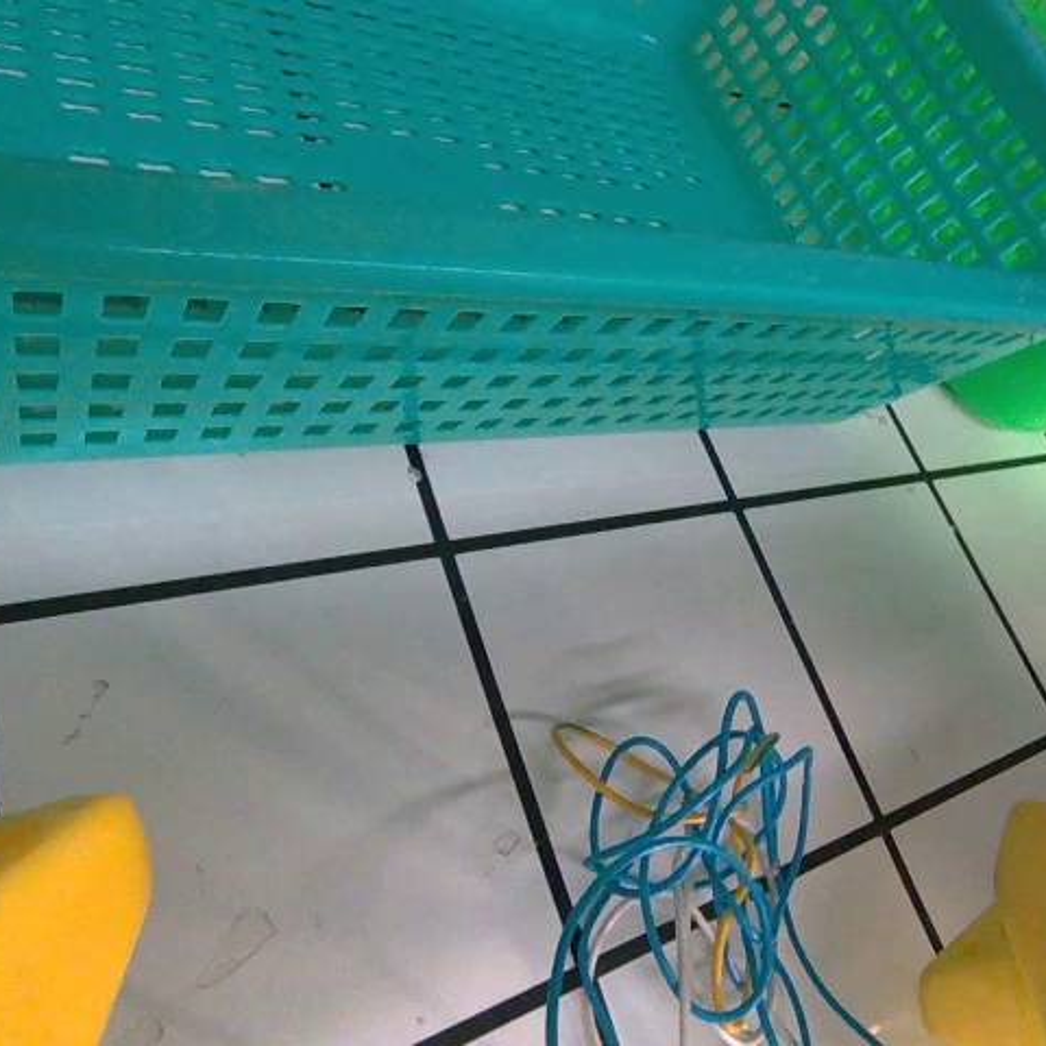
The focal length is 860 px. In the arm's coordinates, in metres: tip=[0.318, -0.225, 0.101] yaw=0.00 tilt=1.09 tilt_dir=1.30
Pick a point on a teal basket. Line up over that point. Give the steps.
Teal basket: at (173, 227)
Where the gripper would land: (343, 937)
Error right in the picture ≈ -0.055 m
Error up in the picture ≈ 0.053 m
Picture right, in the arm's axes = (cos(yaw), sin(yaw)) = (cos(0.00), sin(0.00)) = (1.000, 0.000)
Picture up, in the arm's axes = (-sin(yaw), cos(yaw)) = (0.000, 1.000)
Move = error right × picture right + error up × picture up = -0.055 × (1.000, 0.000) + 0.053 × (0.000, 1.000) = (-0.055, 0.053) m
Goal = tip + move = (0.318, -0.225) + (-0.055, 0.053) = (0.263, -0.172) m
Length of the move = √((-0.055)² + 0.053²) = 0.076 m
Lined up already (within 0.02 m)? 0.076 ≥ 0.02, so no
